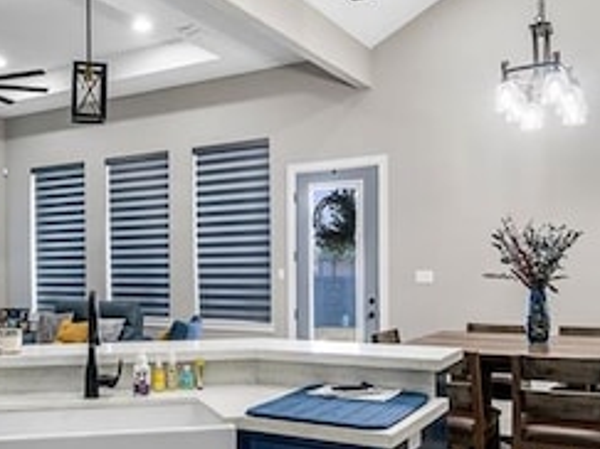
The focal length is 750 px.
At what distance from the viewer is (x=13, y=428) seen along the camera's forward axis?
7.46ft

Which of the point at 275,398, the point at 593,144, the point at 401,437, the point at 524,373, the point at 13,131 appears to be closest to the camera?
the point at 401,437

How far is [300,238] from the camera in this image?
711 cm

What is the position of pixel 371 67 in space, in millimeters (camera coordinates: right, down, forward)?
(573, -1353, 6950)

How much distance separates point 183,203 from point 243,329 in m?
1.43

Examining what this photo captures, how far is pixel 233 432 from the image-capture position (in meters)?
2.14

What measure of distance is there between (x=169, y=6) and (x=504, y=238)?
9.80 feet

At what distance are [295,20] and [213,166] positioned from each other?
2287 millimetres

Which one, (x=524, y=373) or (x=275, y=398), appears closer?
(x=275, y=398)

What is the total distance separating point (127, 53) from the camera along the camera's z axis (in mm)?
7164

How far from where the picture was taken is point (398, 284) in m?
6.74

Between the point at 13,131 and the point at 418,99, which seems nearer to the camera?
the point at 418,99

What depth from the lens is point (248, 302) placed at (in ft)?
24.0

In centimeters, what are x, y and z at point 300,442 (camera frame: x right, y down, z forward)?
(-1, 62, 210)

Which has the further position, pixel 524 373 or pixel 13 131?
pixel 13 131

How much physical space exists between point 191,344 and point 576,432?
1.88 metres

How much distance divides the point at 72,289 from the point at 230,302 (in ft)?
6.76

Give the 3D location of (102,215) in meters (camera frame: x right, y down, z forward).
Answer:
(-2.17, -0.10, 7.99)

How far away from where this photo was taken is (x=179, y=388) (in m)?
2.64

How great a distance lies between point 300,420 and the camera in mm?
2106

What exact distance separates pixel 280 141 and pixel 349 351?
15.2ft

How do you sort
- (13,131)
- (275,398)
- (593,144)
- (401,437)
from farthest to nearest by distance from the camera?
(13,131), (593,144), (275,398), (401,437)

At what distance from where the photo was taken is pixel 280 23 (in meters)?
5.37
